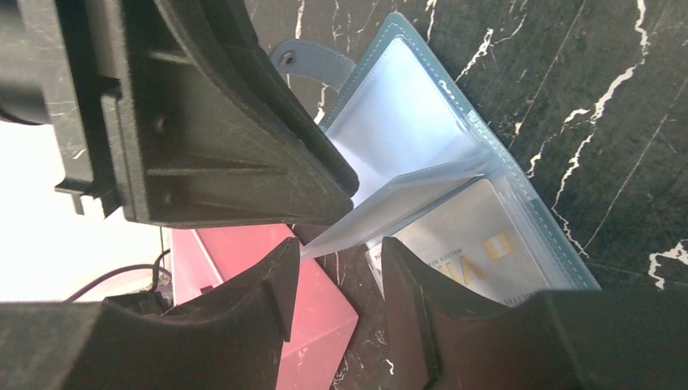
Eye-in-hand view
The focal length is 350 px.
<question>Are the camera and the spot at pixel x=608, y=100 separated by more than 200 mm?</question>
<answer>No</answer>
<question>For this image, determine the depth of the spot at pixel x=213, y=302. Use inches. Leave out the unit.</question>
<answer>3.1</answer>
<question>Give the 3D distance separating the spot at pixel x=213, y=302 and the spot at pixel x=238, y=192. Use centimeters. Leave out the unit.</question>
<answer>6.7</answer>
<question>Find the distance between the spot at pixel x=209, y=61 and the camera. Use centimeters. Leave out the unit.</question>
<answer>10.8</answer>
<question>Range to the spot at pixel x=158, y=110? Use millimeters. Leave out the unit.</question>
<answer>117</answer>
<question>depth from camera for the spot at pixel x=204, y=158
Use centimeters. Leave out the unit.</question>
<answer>13.1</answer>
